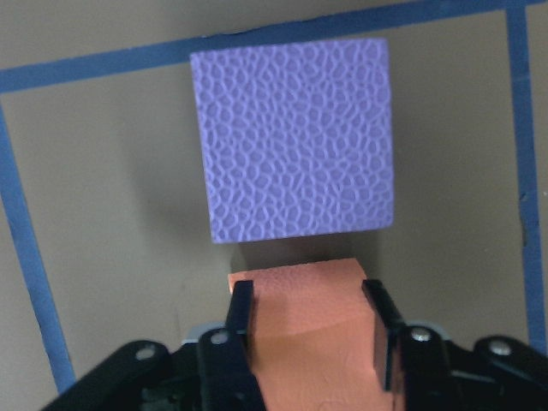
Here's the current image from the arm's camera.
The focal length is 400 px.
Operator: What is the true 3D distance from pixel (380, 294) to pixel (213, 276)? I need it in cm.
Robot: around 8.8 cm
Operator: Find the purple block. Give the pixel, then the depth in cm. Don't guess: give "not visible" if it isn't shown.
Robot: (295, 138), 12.3 cm
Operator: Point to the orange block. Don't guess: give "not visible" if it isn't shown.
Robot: (304, 335)
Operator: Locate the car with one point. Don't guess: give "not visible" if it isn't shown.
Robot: not visible
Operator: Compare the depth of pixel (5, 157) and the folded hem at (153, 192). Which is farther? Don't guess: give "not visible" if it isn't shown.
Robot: not visible
